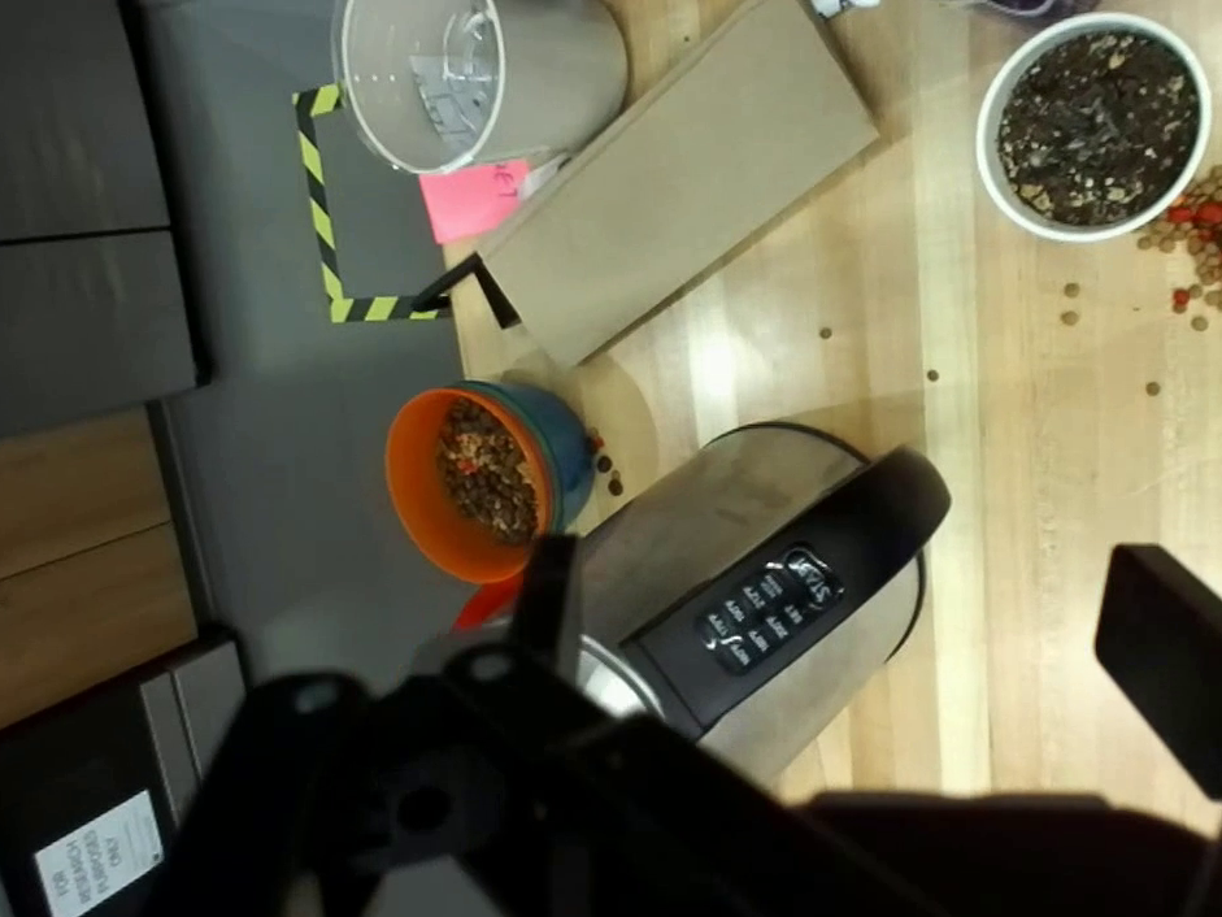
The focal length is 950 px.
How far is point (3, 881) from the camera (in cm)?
198.5
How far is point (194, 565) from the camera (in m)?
2.587
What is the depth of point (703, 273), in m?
0.517
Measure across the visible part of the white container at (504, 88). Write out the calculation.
Physical span ~ 13.8 cm
Edges: (342, 87), (625, 87)
Span in pixels = 625 - 342 = 283 px
